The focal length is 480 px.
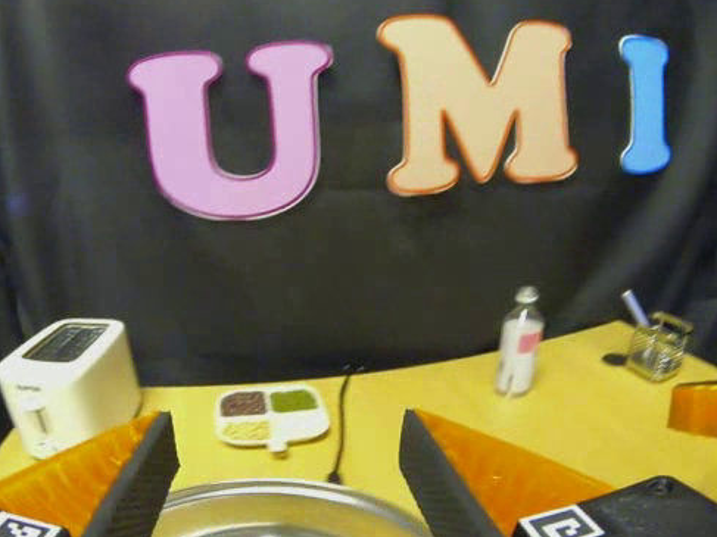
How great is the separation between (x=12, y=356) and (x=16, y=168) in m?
0.377

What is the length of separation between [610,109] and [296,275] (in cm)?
65.3

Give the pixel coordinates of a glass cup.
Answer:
(657, 347)

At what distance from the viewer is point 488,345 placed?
0.841 metres

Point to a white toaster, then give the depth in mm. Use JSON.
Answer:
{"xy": [65, 386], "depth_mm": 450}

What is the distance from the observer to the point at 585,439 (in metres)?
0.539

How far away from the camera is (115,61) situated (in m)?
0.619

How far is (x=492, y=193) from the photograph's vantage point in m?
0.746

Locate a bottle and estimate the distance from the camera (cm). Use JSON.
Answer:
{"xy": [518, 342], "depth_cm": 66.2}

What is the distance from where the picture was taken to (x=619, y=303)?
860mm

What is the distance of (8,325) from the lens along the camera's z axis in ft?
2.161

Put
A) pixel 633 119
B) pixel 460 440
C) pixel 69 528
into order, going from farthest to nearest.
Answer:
pixel 633 119
pixel 460 440
pixel 69 528

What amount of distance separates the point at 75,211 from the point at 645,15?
3.763 ft

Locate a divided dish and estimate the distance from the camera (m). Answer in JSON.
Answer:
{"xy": [270, 415], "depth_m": 0.629}

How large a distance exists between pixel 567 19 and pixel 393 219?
1.689 ft

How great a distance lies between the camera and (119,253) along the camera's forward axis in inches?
28.70

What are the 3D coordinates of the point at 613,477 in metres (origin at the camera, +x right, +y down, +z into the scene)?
(0.315, 0.290, 0.453)

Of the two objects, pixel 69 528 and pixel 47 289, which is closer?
pixel 69 528

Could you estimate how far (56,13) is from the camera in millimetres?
573

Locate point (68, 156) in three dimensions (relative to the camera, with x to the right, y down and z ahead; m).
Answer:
(-0.483, -0.205, 0.660)

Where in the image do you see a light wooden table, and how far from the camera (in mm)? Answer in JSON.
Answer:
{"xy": [605, 418], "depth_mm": 574}

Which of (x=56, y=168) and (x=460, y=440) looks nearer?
(x=460, y=440)
